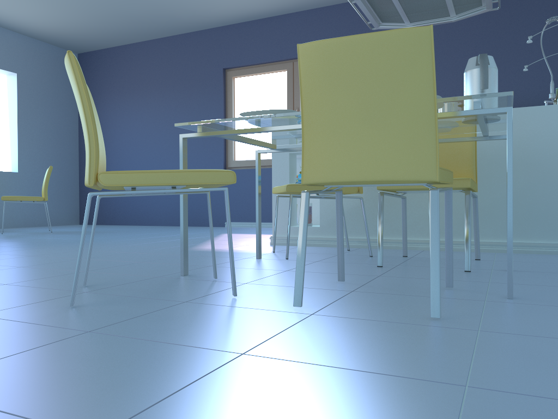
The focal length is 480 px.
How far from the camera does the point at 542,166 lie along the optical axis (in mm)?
2606

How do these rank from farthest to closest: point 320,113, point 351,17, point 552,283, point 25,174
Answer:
point 25,174 > point 351,17 > point 552,283 > point 320,113

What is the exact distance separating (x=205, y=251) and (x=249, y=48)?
3.71 meters

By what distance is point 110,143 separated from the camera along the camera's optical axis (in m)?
6.82

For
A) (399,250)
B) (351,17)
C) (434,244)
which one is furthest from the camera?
(351,17)

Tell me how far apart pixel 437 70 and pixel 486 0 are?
184 centimetres

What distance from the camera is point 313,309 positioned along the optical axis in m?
1.28

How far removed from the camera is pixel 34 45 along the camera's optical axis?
6.42 metres

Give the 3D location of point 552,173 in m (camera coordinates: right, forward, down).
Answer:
(1.46, 2.59, -0.19)

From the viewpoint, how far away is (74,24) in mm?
5939

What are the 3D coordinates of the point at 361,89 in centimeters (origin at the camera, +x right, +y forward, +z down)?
(21, 122, -30)

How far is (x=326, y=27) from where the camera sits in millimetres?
5434

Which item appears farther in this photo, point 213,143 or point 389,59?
point 213,143

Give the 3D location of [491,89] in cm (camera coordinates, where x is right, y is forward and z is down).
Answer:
(77, 174, -43)

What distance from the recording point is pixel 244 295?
1.48 meters

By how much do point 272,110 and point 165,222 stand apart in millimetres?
4977

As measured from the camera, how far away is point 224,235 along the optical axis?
440cm

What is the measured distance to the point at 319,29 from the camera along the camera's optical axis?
18.0 feet

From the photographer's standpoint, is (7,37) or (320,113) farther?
(7,37)

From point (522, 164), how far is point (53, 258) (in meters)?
2.58

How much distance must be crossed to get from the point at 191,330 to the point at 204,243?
2.43 meters

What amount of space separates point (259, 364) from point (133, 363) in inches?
8.8
